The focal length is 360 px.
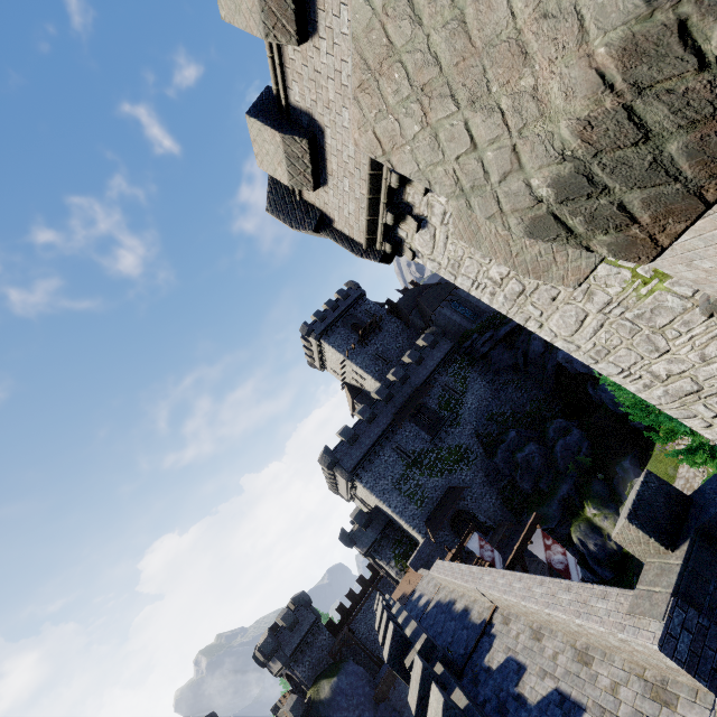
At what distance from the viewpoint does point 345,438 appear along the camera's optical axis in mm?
37250

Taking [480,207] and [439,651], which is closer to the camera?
[480,207]

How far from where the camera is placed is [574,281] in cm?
448

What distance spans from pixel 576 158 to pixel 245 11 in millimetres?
7691

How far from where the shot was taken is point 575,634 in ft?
30.7

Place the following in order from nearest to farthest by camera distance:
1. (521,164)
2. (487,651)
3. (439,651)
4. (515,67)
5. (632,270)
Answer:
(515,67), (521,164), (632,270), (487,651), (439,651)

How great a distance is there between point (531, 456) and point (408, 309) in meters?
24.3

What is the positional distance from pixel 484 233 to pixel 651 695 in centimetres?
932

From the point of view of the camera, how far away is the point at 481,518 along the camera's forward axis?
114 feet

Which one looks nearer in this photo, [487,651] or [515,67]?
[515,67]

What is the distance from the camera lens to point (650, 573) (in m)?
7.34

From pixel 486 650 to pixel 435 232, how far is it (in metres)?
14.9

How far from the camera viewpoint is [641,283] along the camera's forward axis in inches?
238

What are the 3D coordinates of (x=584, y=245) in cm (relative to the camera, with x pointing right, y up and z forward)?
(116, 58, 184)

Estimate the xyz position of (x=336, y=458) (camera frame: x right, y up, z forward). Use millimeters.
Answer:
(-2232, -10244, 36625)

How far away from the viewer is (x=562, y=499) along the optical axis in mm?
30781

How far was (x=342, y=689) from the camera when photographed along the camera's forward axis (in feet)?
116

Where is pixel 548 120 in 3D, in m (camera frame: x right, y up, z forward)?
(0.77, 0.97, 1.45)

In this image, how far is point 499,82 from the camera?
1.47 meters

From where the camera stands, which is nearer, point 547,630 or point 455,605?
point 547,630

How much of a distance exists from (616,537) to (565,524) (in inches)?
1049

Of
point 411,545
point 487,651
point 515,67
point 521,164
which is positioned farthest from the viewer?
point 411,545

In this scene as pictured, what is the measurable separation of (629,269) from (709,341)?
1777mm
